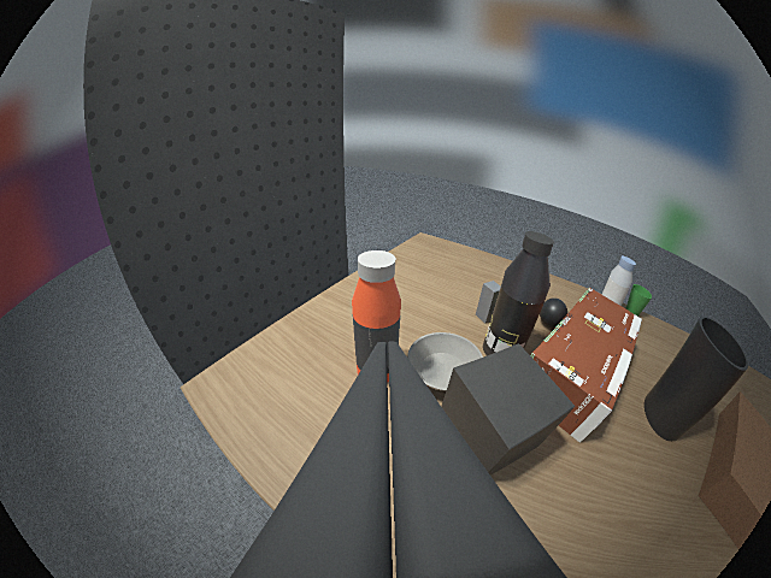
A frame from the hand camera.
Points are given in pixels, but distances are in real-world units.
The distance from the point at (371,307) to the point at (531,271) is 0.153 m.
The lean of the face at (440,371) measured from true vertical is 90°.
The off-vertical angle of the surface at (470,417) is 0°.
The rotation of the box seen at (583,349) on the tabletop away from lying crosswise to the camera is 36°.
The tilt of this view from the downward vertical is 56°.
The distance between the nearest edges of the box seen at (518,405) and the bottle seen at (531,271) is 0.040 m.
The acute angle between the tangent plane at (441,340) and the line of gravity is 35°.
